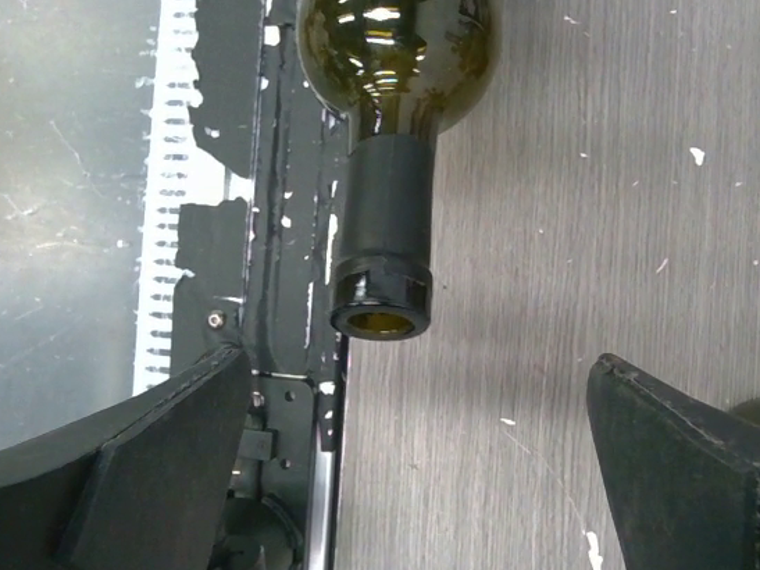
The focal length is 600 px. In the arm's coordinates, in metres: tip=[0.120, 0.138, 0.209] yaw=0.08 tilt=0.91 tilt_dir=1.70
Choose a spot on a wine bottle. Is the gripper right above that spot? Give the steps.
Wine bottle: pixel (396, 21)
Spot straight below the gripper: (443, 334)
Gap right in the image ≈ -0.008 m
Gap up in the image ≈ 0.104 m
Image right, in the arm's axes = (cos(yaw), sin(yaw)) = (cos(0.08), sin(0.08)) = (0.997, 0.080)
Image up, in the arm's axes = (-sin(yaw), cos(yaw)) = (-0.080, 0.997)
Move = gap right × image right + gap up × image up = -0.008 × (0.997, 0.080) + 0.104 × (-0.080, 0.997) = (-0.016, 0.103) m
Goal = tip + move = (0.120, 0.138) + (-0.016, 0.103) = (0.104, 0.241) m
Distance to move = √((-0.016)² + 0.103²) = 0.104 m
Lined up (within 0.02 m)? 0.104 ≥ 0.02, so no
